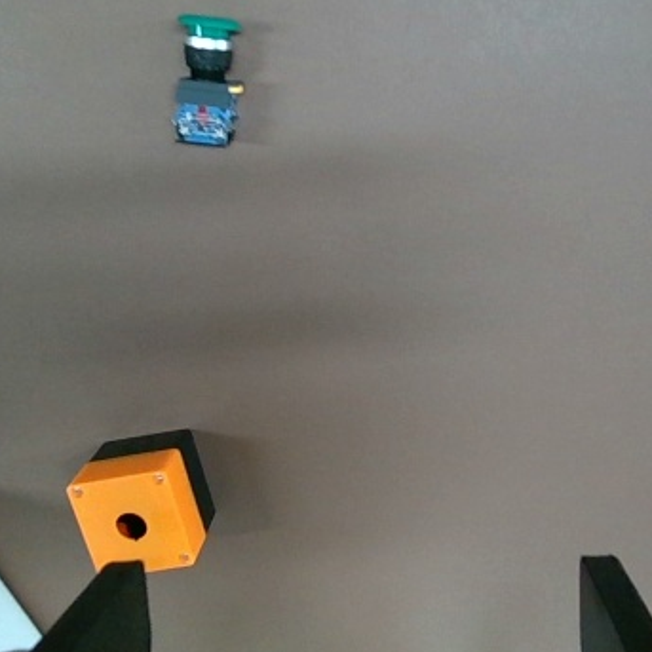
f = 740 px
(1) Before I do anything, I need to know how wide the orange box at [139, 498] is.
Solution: approx. 9 centimeters
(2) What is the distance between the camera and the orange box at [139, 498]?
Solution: approx. 51 centimeters
